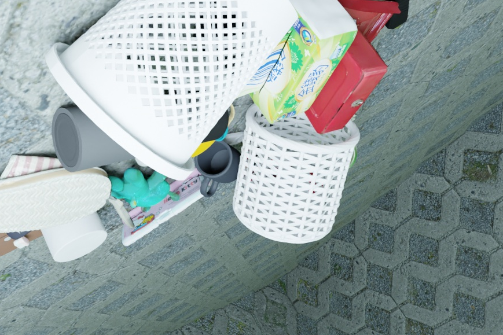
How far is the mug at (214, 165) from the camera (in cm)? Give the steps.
Endpoints: (213, 143), (213, 194)
True size ≈ 9.4 cm
Apparent size = 194 - 143 = 51 px
Focal length ≈ 530 px
Distance = focal length · true size / apparent size = 530 · 9.4 / 51 = 97.7 cm
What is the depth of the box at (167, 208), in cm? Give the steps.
Endpoints: (122, 231), (202, 178)
True size ≈ 19.4 cm
Apparent size = √((202 - 122)² + (231 - 178)²) = 96 px
Distance = focal length · true size / apparent size = 530 · 19.4 / 96 = 107.1 cm
